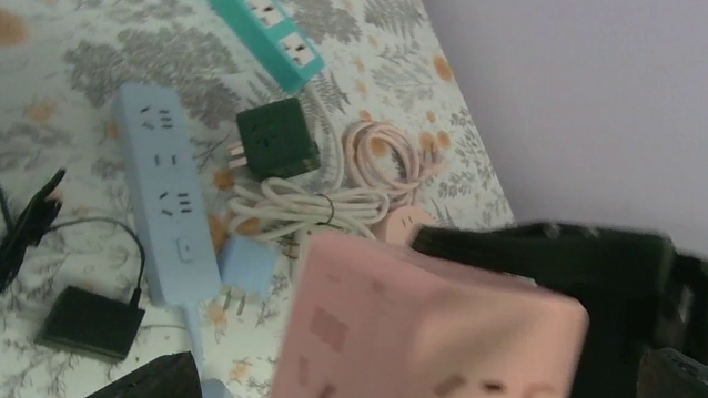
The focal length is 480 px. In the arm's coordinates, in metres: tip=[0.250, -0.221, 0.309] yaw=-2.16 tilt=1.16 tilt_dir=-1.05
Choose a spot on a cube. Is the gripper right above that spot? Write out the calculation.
Cube: at (433, 347)
Where the gripper would land: (375, 386)
Error right in the image ≈ 0.006 m
Error up in the image ≈ 0.007 m
Image right, in the arm's axes = (cos(yaw), sin(yaw)) = (cos(-2.16), sin(-2.16)) = (-0.556, -0.831)
Image up, in the arm's axes = (-sin(yaw), cos(yaw)) = (0.831, -0.556)
Move = error right × image right + error up × image up = 0.006 × (-0.556, -0.831) + 0.007 × (0.831, -0.556) = (0.002, -0.009) m
New position = tip + move = (0.250, -0.221) + (0.002, -0.009) = (0.252, -0.230) m
Length of the move = √(0.002² + (-0.009)²) = 0.009 m
Lined up (within 0.02 m)? 0.009 < 0.02, so yes
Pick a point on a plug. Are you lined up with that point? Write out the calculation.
Plug: at (279, 153)
Where the gripper would land: (375, 386)
Error right in the image ≈ 0.082 m (measured parallel to the ground, though from here the point appears left of the landing spot)
Error up in the image ≈ 0.222 m
Image right, in the arm's axes = (cos(yaw), sin(yaw)) = (cos(-2.16), sin(-2.16)) = (-0.556, -0.831)
Image up, in the arm's axes = (-sin(yaw), cos(yaw)) = (0.831, -0.556)
Move = error right × image right + error up × image up = 0.082 × (-0.556, -0.831) + 0.222 × (0.831, -0.556) = (0.139, -0.192) m
New position = tip + move = (0.250, -0.221) + (0.139, -0.192) = (0.389, -0.413) m
Length of the move = √(0.139² + (-0.192)²) = 0.237 m
Lined up (within 0.02 m)? 0.237 ≥ 0.02, so no
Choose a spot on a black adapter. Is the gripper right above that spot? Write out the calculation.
Black adapter: at (92, 323)
Where the gripper would land: (375, 386)
Error right in the image ≈ -0.006 m
Error up in the image ≈ 0.065 m
Image right, in the arm's axes = (cos(yaw), sin(yaw)) = (cos(-2.16), sin(-2.16)) = (-0.556, -0.831)
Image up, in the arm's axes = (-sin(yaw), cos(yaw)) = (0.831, -0.556)
Move = error right × image right + error up × image up = -0.006 × (-0.556, -0.831) + 0.065 × (0.831, -0.556) = (0.057, -0.031) m
New position = tip + move = (0.250, -0.221) + (0.057, -0.031) = (0.307, -0.252) m
Length of the move = √(0.057² + (-0.031)²) = 0.065 m
Lined up (within 0.02 m)? 0.065 ≥ 0.02, so no
